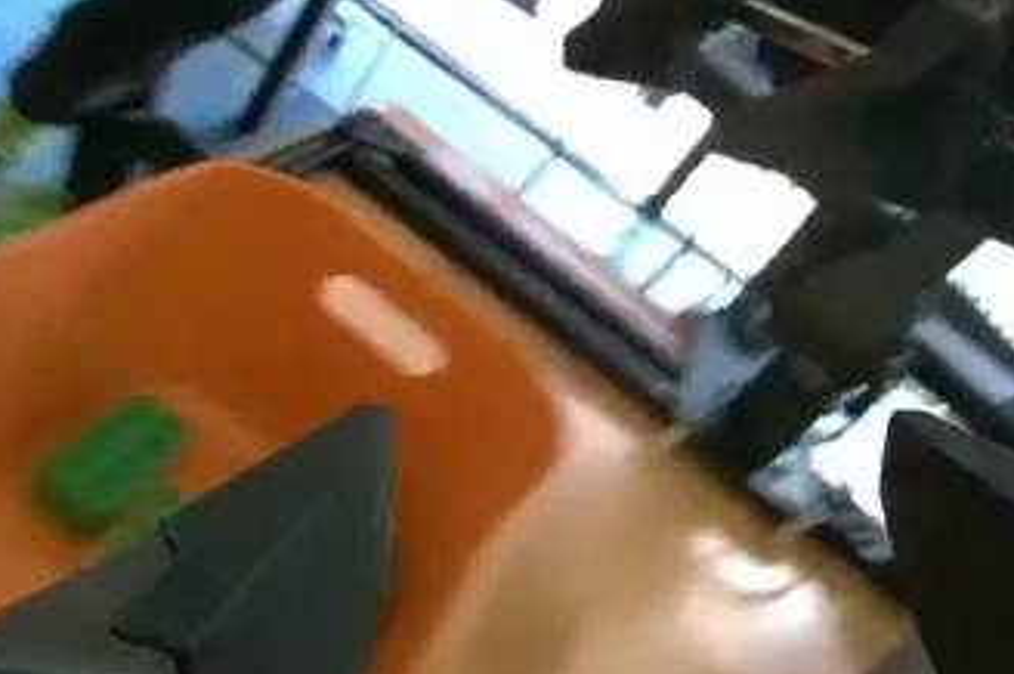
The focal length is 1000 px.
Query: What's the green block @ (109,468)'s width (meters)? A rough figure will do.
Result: around 0.03 m
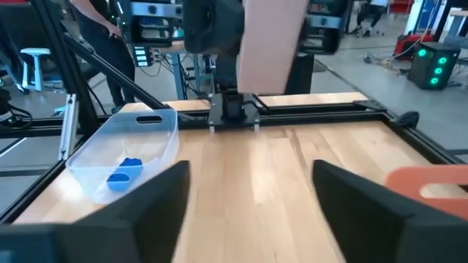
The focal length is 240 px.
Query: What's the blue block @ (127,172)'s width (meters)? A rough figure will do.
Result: around 0.03 m
